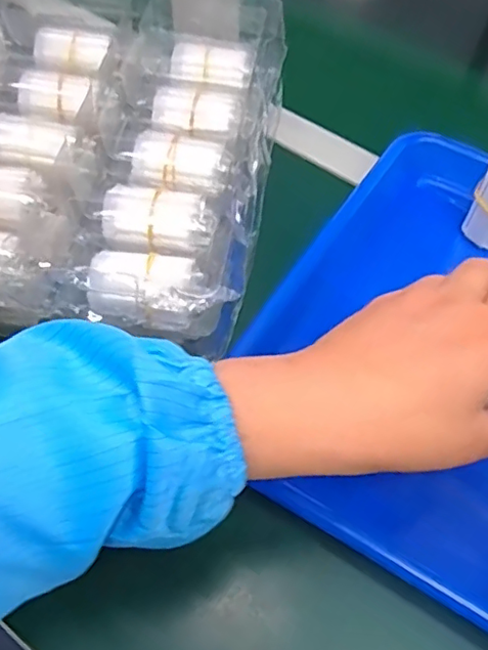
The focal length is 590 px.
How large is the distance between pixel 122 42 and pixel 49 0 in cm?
8.6

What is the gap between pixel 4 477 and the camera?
210 millimetres

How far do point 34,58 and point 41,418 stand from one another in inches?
13.53

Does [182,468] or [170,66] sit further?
[170,66]

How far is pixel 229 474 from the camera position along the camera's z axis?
0.752ft

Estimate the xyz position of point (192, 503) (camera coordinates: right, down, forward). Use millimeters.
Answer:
(-20, 70, 226)

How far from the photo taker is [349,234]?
432 millimetres

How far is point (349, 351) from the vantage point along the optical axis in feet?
0.836

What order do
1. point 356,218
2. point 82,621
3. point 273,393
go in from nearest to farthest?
point 273,393
point 82,621
point 356,218

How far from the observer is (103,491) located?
219 mm

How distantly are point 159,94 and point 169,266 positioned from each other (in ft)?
0.518

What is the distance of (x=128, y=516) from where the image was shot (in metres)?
0.233

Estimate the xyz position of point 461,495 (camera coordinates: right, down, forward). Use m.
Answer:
(0.143, 0.113, 0.379)

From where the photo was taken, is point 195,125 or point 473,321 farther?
point 195,125

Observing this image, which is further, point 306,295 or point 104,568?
point 306,295

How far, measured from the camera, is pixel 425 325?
25.6cm

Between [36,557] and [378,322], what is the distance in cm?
17.4

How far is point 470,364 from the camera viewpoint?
9.61 inches

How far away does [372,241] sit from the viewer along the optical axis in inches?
17.56

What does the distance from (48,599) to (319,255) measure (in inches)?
10.67

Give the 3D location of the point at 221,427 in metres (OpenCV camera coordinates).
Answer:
(-0.009, 0.041, 0.228)

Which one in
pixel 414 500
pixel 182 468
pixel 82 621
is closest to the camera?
pixel 182 468

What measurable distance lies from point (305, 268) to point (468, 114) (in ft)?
3.887
